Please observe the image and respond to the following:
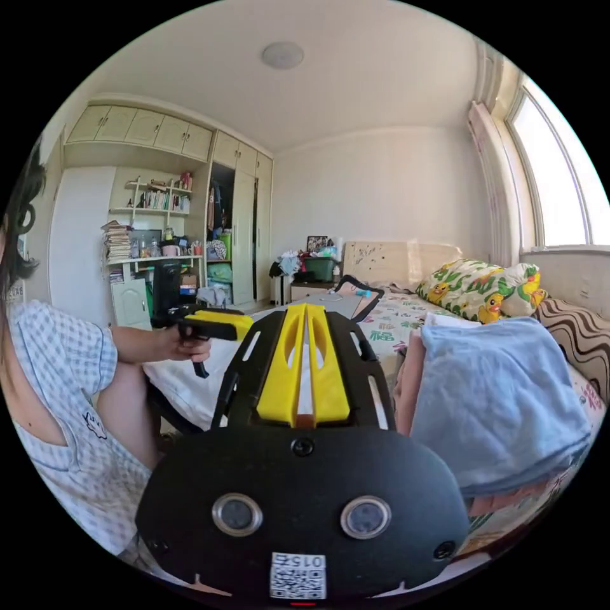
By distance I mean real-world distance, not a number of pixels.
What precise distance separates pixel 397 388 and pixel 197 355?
37.5cm

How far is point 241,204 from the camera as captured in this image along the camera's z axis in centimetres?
249.6

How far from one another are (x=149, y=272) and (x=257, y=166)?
250.0 cm

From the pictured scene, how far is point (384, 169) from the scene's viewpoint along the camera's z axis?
202.6cm

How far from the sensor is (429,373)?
0.231 metres

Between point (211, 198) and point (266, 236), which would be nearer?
point (211, 198)

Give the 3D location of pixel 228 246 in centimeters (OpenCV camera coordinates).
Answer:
(-116.2, -94.2, 249.9)

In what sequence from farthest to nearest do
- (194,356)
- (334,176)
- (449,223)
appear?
(334,176)
(449,223)
(194,356)

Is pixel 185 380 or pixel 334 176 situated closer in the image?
pixel 185 380

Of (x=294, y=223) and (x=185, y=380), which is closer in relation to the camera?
(x=185, y=380)

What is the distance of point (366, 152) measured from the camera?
81.50 inches

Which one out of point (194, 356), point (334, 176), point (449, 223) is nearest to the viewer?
point (194, 356)

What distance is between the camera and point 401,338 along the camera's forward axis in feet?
2.027

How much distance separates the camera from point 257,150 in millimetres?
2427

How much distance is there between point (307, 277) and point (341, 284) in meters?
0.626

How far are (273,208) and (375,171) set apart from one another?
1892 millimetres

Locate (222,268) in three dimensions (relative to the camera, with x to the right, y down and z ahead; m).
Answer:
(-1.237, -0.602, 2.483)

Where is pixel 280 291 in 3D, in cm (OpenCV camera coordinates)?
(-35.4, -25.5, 260.7)

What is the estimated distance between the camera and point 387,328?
73.6 cm

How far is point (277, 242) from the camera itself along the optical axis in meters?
3.091

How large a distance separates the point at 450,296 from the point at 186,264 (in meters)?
2.862

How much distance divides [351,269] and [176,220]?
277.4cm

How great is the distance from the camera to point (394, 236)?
2.185m
